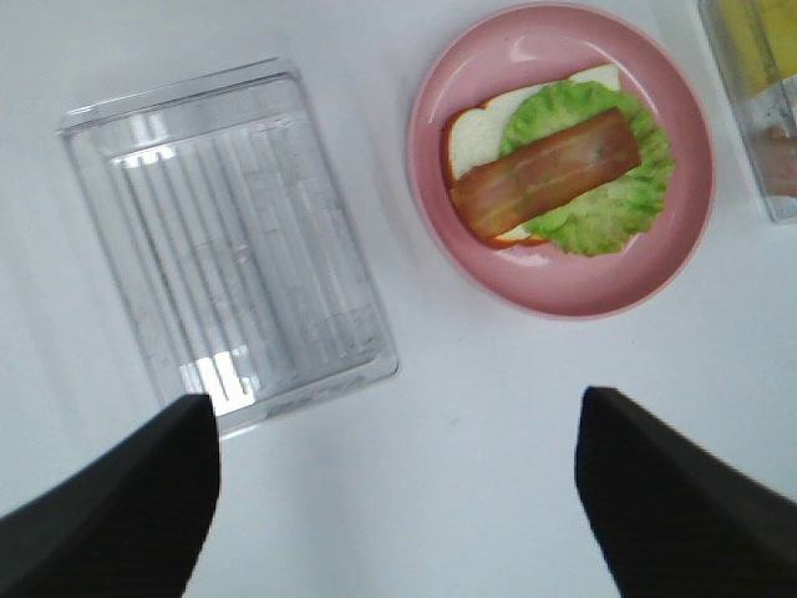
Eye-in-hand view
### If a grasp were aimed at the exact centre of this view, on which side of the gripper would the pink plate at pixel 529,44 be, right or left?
Right.

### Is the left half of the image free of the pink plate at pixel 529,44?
Yes.

